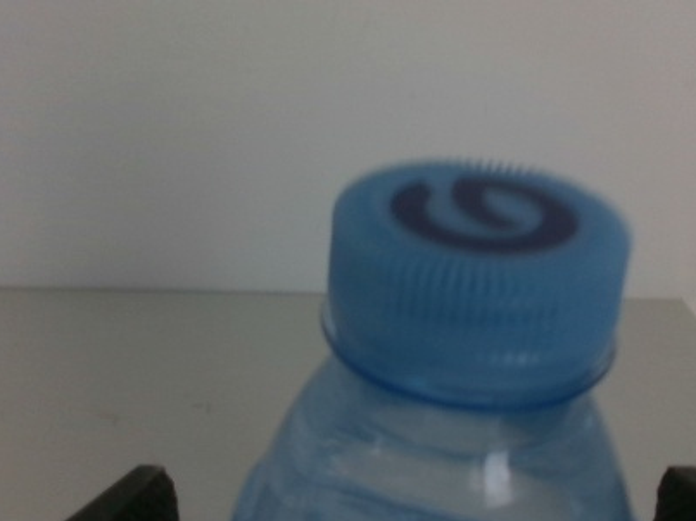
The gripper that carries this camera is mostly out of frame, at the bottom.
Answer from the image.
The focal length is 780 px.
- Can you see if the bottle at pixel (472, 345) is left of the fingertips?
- no
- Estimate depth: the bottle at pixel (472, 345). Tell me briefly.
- The bottle at pixel (472, 345) sits about 13.0 inches away.
